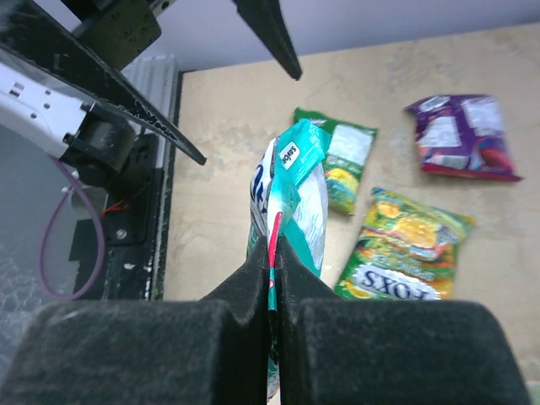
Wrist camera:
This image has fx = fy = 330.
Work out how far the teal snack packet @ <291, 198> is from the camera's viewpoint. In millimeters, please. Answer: Maybe 152mm.
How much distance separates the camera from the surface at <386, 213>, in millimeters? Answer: It's 425mm away.
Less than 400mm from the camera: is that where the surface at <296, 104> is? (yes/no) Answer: no
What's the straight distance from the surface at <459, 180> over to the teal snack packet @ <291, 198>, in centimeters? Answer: Estimated: 40.7cm.
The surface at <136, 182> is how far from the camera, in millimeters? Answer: Close to 496mm.
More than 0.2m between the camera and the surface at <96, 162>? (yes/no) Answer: yes
